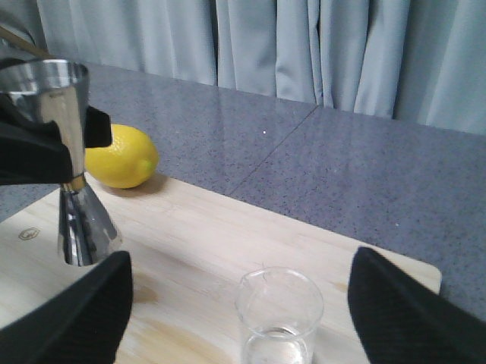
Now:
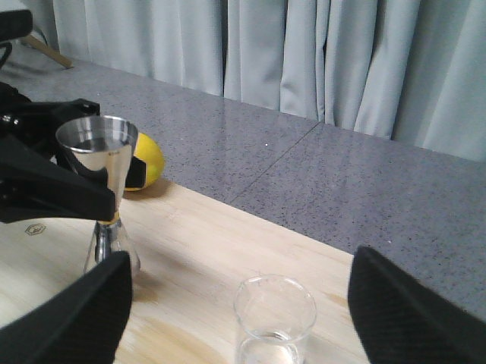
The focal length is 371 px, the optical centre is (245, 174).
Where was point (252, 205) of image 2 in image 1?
[252, 195]
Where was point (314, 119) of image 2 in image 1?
[312, 103]
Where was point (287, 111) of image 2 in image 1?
[284, 97]
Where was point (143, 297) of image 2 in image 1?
[144, 298]
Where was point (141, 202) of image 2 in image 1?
[136, 199]
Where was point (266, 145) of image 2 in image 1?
[264, 132]
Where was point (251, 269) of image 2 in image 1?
[254, 262]
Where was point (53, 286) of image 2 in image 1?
[49, 292]
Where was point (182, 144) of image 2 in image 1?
[178, 137]
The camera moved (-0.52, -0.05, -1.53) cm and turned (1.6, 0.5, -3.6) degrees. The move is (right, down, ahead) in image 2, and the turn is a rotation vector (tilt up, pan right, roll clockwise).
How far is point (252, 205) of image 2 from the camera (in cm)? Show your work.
Same point in image 1: (252, 195)
Lens distortion: small
With the camera's turn undone = (252, 195) rotated by (-1.6, -0.5, 3.6) degrees = (247, 206)
Parallax in x = 247 - 252 = -5 px, too small to triangulate
Depth ~ 43.2 cm
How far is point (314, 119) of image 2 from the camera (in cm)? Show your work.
Same point in image 1: (312, 103)
Lens distortion: small
With the camera's turn undone = (312, 103) rotated by (-1.6, -0.5, 3.6) degrees = (312, 118)
Parallax in x = 312 - 314 = -2 px, too small to triangulate
Depth ~ 65.5 cm
